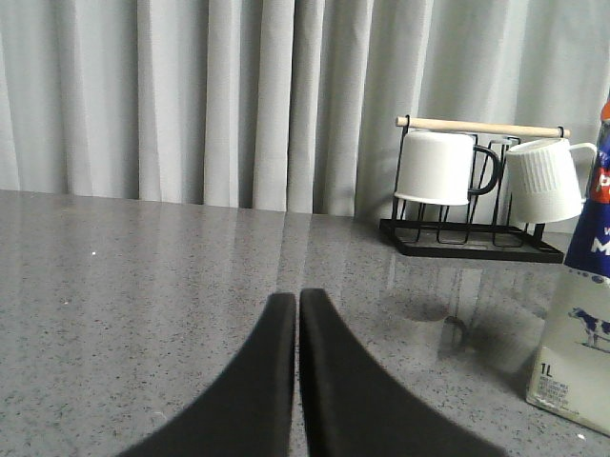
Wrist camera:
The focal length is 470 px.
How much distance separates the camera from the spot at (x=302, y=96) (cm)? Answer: 73.2cm
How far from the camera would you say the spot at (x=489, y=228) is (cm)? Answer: 72.7cm
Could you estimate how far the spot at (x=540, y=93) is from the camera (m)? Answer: 0.734m
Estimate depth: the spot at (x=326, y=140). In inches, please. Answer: 30.6in
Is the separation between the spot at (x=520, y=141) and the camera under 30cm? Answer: nope
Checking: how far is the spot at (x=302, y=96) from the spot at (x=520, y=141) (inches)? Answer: 12.7in
